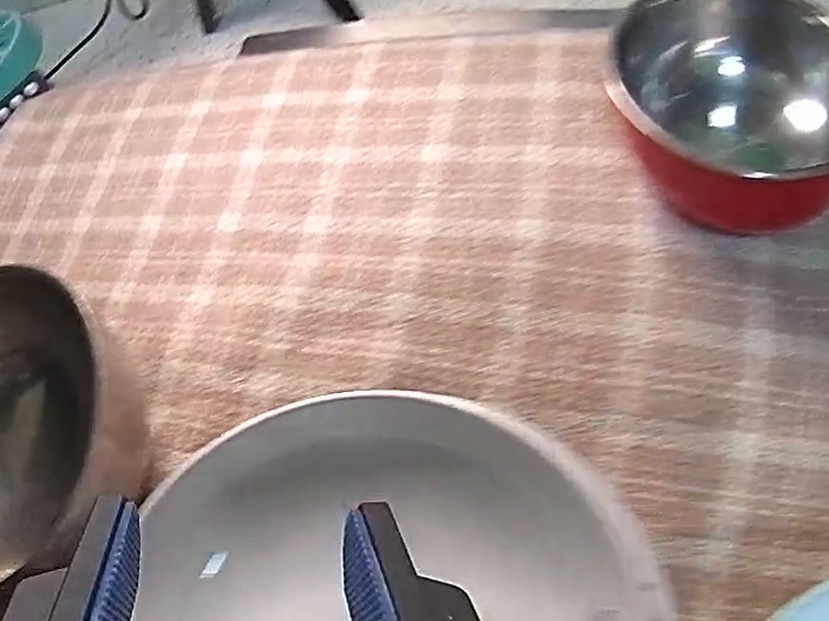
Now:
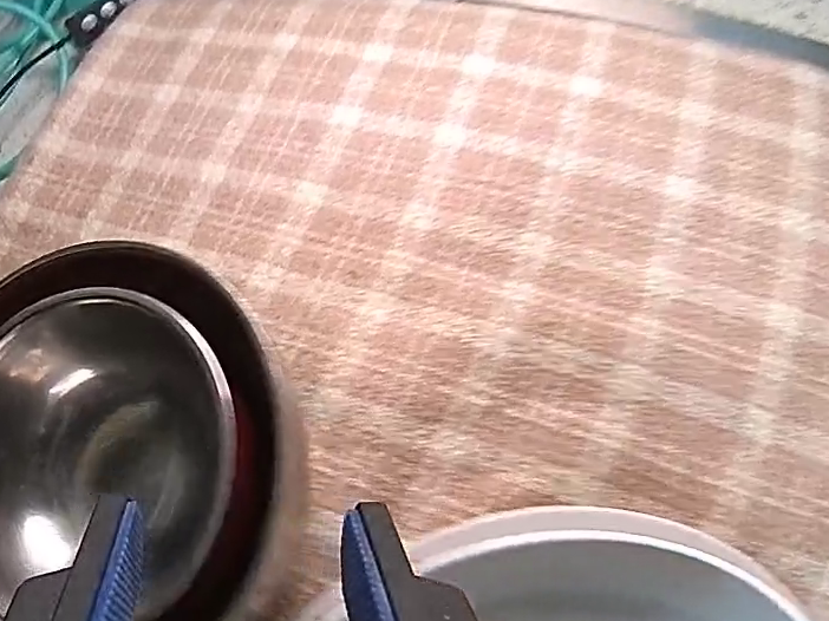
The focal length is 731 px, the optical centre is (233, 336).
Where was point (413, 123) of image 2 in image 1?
[225, 154]
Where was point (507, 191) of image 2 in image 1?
[294, 189]
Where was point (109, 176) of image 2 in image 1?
[8, 242]
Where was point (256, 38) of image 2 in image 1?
[112, 115]
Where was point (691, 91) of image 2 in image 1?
[446, 76]
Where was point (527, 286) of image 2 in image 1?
[312, 254]
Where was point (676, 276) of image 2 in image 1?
[432, 220]
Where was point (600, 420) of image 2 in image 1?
[376, 341]
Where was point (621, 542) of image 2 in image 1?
[351, 397]
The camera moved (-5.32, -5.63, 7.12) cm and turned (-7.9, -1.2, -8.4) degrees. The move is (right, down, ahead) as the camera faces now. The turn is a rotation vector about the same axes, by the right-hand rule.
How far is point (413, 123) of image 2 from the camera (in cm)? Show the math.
In image 1: (225, 154)
Lens distortion: too large to triangulate
Depth by eye ≈ 28.4 cm
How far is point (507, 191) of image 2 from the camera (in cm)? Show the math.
In image 1: (294, 189)
Lens distortion: too large to triangulate
Depth by eye ≈ 25.6 cm
